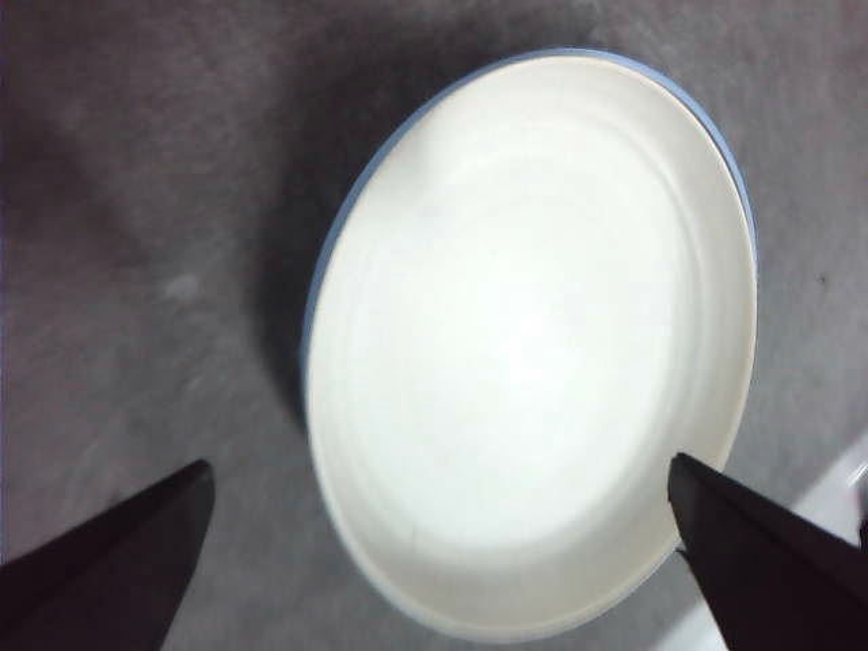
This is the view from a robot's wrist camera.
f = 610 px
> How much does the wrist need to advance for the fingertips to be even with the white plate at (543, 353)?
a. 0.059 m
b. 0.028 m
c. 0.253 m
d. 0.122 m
d. 0.122 m
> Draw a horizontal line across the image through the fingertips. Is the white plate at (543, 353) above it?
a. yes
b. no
a. yes
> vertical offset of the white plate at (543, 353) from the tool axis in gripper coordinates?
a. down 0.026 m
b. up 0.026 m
a. down 0.026 m
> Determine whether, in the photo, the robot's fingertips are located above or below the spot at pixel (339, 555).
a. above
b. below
a. above
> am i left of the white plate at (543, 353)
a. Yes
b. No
a. Yes
